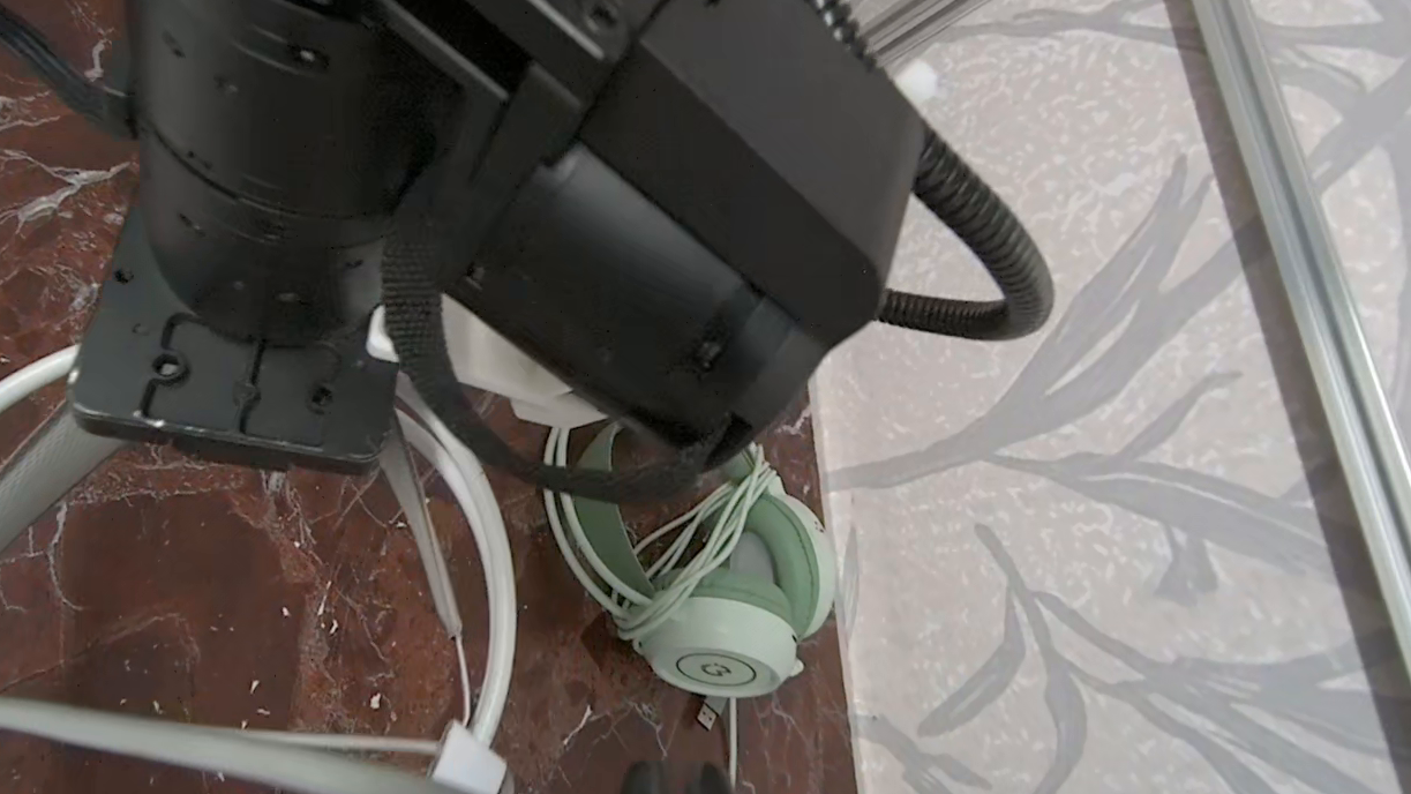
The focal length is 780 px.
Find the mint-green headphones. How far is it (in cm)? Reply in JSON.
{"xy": [712, 607], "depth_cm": 47.1}
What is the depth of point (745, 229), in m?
0.11
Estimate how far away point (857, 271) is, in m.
0.11
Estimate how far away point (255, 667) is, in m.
0.37
